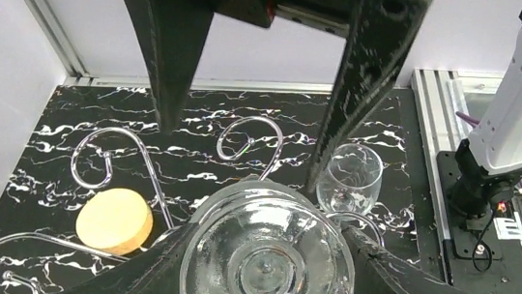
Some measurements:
The true width of the tan disc at <114, 220> is 11.1 cm.
The camera depth at the tan disc at <114, 220> is 57.5 cm.
